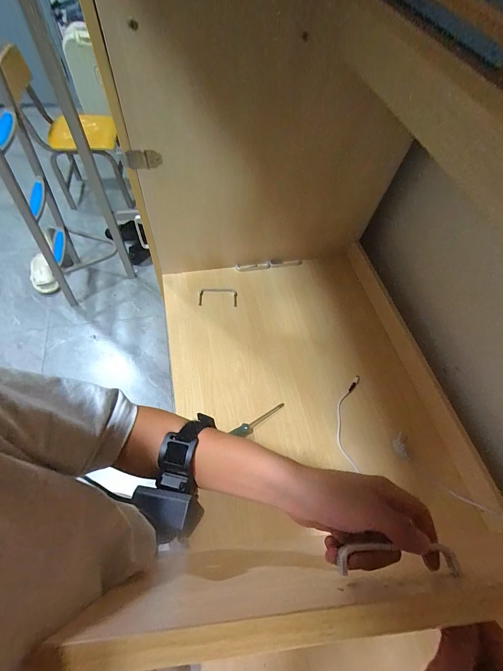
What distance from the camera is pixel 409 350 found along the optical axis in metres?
0.746

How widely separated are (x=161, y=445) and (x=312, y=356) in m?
0.507

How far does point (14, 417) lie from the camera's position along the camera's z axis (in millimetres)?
226

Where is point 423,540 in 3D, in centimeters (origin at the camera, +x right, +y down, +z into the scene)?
(13.9, 16.7, 23.7)

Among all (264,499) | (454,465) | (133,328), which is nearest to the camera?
(264,499)

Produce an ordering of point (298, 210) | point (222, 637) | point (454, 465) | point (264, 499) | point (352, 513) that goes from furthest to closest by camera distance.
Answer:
point (298, 210)
point (454, 465)
point (264, 499)
point (352, 513)
point (222, 637)

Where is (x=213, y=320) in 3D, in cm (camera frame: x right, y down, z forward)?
(-9.9, -4.0, 77.3)

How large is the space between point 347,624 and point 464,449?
2.003ft

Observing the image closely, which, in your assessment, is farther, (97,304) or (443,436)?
(97,304)

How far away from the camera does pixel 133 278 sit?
1740 mm

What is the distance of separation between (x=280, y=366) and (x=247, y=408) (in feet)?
0.431

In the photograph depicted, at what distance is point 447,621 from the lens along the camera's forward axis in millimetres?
199

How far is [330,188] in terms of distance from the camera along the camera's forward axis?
0.703 m

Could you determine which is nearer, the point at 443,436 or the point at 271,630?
the point at 271,630

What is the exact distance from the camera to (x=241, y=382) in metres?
0.705

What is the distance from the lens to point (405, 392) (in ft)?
2.330

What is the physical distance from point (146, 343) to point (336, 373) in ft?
3.620

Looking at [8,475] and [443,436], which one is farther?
[443,436]

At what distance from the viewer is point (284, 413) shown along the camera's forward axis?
2.182 feet

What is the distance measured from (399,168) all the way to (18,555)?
2.928 feet

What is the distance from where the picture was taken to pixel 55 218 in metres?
1.557

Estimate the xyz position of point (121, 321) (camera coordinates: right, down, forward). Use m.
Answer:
(-0.701, -0.075, 1.569)

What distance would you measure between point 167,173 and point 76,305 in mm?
1274
